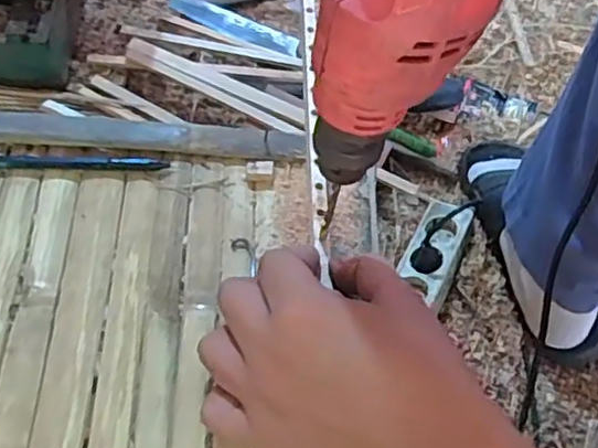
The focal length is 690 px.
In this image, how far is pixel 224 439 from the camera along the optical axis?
32.7 cm

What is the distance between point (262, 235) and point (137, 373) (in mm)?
104

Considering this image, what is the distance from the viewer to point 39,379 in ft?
1.140

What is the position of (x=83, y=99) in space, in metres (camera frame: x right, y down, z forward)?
(-0.258, -0.149, 0.835)

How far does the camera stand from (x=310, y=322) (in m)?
0.296

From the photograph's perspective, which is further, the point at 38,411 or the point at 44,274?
the point at 44,274

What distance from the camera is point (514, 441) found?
10.78 inches

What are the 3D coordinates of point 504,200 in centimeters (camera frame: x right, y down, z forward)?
(23.3, -2.7, 76.7)

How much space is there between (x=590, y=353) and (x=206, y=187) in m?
0.539

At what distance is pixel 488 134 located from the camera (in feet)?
3.001

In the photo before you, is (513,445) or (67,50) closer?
(513,445)

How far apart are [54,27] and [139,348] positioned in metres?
0.579

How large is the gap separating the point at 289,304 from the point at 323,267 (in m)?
0.078

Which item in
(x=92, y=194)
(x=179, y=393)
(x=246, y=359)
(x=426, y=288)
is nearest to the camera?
(x=246, y=359)

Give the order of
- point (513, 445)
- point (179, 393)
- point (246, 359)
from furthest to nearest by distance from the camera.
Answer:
1. point (179, 393)
2. point (246, 359)
3. point (513, 445)

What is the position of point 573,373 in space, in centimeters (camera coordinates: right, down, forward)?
(30.6, 16.7, 76.0)

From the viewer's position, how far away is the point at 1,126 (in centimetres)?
41.8

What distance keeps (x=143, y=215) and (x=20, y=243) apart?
0.221ft

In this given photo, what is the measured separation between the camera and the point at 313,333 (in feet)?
0.967

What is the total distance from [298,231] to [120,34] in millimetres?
627

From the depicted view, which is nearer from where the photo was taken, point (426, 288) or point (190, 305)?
point (190, 305)

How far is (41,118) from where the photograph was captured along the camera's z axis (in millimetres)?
423

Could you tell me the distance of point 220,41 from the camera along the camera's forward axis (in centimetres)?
94.8
